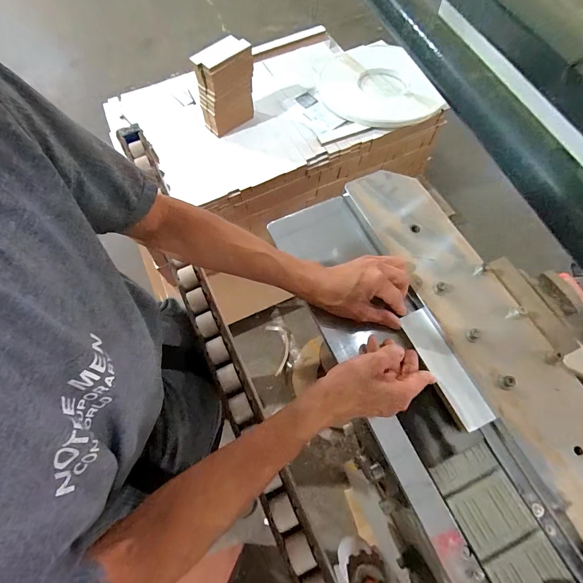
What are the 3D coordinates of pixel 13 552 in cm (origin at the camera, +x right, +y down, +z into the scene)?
(-16.3, 15.2, 18.5)

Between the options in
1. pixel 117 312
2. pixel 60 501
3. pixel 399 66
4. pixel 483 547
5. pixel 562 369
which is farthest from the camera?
pixel 399 66

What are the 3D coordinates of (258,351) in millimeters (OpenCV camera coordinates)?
(-141, 246, 1361)

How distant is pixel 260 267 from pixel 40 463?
0.29m

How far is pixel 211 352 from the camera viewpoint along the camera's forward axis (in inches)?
17.76

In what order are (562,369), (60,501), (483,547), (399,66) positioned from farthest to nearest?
1. (399,66)
2. (562,369)
3. (483,547)
4. (60,501)

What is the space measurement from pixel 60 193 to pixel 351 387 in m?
0.31

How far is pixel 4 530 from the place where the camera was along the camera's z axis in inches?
6.99

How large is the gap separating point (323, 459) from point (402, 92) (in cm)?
132.0

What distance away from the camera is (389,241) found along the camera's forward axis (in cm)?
47.4

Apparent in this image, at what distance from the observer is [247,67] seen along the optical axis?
3.057ft

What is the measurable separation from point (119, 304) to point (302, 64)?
1.25 meters

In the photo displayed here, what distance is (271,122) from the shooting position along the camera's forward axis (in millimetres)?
1068

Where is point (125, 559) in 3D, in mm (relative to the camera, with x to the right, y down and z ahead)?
(-140, 224, 272)

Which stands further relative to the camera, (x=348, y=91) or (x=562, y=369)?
(x=348, y=91)

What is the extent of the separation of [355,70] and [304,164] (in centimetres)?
45.1

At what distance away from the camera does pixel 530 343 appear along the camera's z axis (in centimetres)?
42.6

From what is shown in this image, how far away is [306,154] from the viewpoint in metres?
1.01

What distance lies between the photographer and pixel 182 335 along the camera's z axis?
0.46 meters

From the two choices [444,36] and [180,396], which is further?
[180,396]

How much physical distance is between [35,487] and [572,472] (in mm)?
500

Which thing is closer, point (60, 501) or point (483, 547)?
point (60, 501)

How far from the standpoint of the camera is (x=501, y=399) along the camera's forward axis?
0.40 metres
